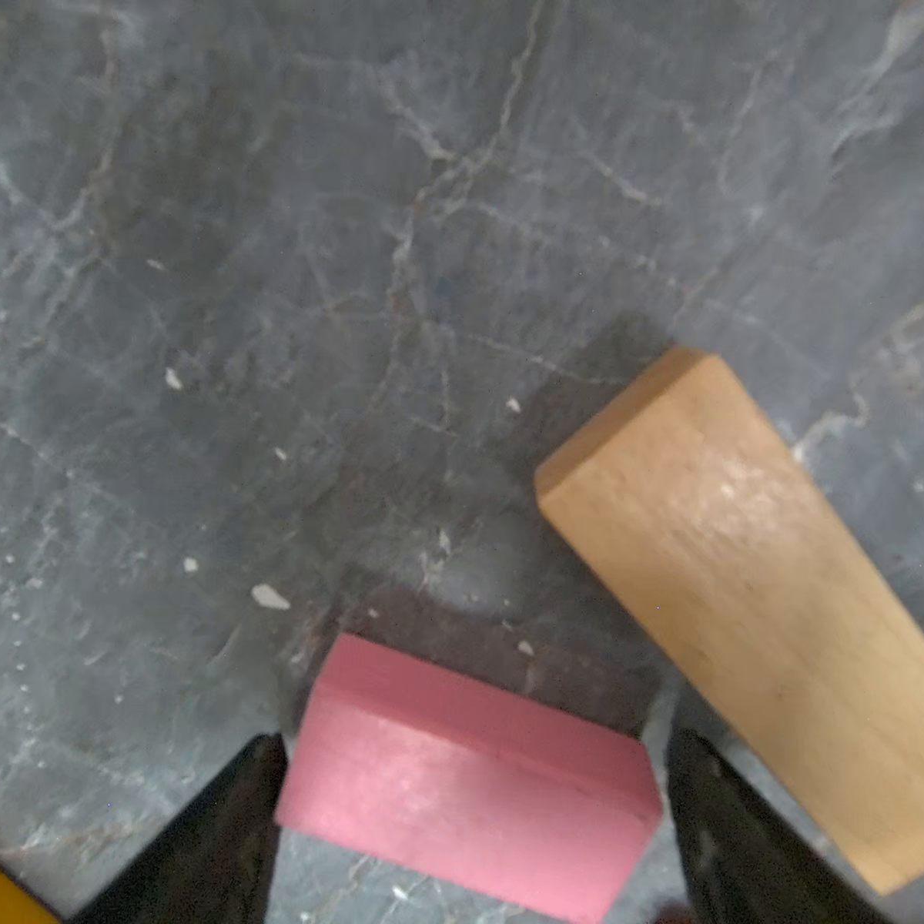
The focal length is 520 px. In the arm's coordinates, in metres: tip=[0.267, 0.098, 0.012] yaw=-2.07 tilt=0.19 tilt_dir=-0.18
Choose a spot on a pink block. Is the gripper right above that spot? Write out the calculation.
Pink block: pixel (443, 775)
Spot straight below the gripper: (496, 758)
Offset right in the picture ≈ -0.008 m
Offset up in the picture ≈ 0.006 m (measured in the arm's xy plane; from this camera angle, the point appears below the landing spot)
Picture right, in the arm's axes = (cos(yaw), sin(yaw)) = (cos(-2.07), sin(-2.07)) = (-0.479, -0.878)
Picture up, in the arm's axes = (-sin(yaw), cos(yaw)) = (0.878, -0.479)
Move = offset right · picture right + offset up · picture up = -0.008 · (-0.479, -0.878) + 0.006 · (0.878, -0.479) = (0.009, 0.004) m
Goal = tip + move = (0.267, 0.098) + (0.009, 0.004) = (0.276, 0.102) m
Distance to move = √(0.009² + 0.004²) = 0.010 m
Lined up (within 0.02 m)? 0.010 < 0.02, so yes
